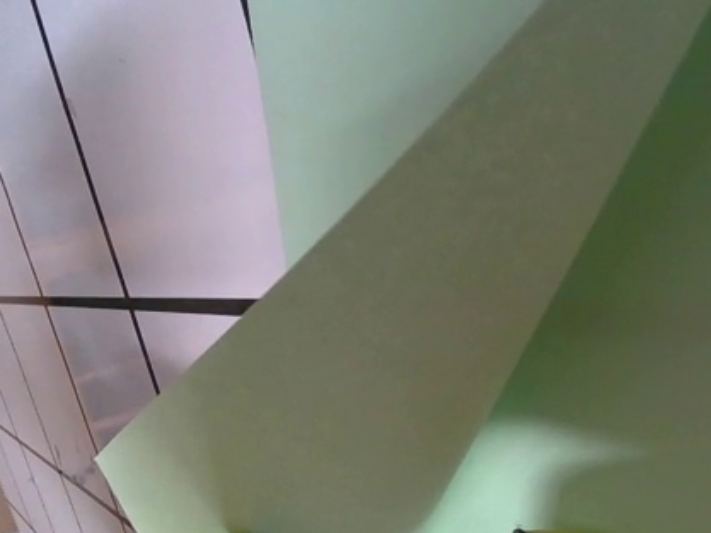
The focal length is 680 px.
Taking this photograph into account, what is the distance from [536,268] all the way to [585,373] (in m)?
0.02

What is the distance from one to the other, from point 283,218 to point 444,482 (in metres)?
0.06

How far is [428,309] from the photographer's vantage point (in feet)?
0.26

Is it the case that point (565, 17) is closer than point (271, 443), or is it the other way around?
point (565, 17)

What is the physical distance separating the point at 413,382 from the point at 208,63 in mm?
76

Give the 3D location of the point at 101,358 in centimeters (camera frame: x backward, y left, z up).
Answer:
(-23.8, 9.0, -3.3)

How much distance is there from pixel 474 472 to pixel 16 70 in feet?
0.63

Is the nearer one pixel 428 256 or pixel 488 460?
pixel 428 256

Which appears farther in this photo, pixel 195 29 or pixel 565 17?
pixel 195 29

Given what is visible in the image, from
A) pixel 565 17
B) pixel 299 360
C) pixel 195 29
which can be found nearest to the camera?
pixel 565 17

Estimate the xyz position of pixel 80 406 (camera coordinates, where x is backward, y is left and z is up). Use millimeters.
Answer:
(-284, 117, -60)

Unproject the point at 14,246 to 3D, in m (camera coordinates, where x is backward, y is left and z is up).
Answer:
(-0.287, 0.144, 0.008)

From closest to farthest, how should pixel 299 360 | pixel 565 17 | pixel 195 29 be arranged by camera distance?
pixel 565 17
pixel 299 360
pixel 195 29

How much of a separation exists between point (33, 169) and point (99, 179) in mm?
60

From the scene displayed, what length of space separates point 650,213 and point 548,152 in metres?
0.01

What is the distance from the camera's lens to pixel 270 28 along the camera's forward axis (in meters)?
0.11

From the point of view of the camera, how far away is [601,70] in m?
0.06

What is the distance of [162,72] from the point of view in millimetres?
142

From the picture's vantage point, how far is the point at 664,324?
0.233ft

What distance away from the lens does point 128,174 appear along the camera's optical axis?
17.0 cm

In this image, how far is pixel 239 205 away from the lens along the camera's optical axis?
0.13m

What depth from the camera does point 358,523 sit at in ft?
0.31

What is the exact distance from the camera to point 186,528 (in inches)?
4.06
